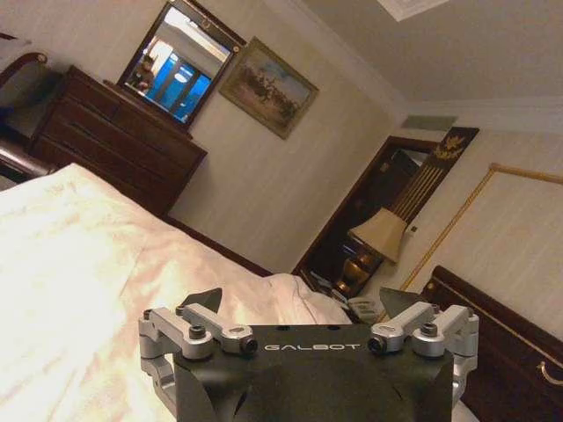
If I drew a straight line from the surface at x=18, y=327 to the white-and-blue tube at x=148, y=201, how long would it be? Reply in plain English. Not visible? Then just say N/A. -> N/A
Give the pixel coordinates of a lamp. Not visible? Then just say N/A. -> x=380, y=234
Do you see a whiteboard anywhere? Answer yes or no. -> No.
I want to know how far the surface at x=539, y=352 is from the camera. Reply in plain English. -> I'd estimate 1.53 meters.
